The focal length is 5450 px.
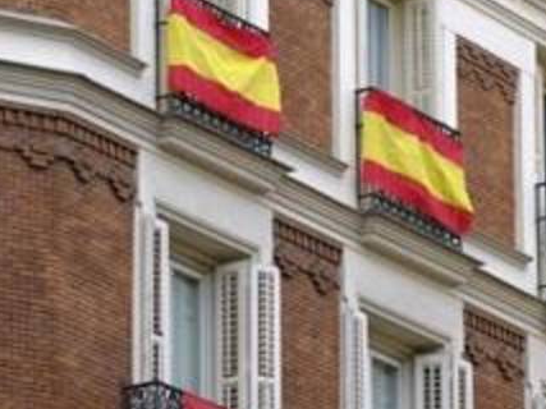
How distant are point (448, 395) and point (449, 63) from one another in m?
3.38

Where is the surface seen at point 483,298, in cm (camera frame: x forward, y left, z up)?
(5237, -203, -90)

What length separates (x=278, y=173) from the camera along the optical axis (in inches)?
1940

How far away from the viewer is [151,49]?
158ft

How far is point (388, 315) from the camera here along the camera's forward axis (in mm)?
50926

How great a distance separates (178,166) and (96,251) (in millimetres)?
1712

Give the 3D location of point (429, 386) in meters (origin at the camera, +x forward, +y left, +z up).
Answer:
(51.66, -1.48, -1.73)

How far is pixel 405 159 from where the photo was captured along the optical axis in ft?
168

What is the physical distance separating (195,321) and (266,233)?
1.08 metres

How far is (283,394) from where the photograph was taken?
49.0 meters

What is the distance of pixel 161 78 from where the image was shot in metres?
48.1

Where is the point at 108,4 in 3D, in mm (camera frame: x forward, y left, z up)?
(47773, 1444, 1752)

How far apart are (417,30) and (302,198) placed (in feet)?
11.5

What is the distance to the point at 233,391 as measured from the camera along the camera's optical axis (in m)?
48.6

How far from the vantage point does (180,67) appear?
48.1 meters

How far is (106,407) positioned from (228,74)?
3.81 metres

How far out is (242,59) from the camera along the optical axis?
49055 mm

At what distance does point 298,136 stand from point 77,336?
14.8ft
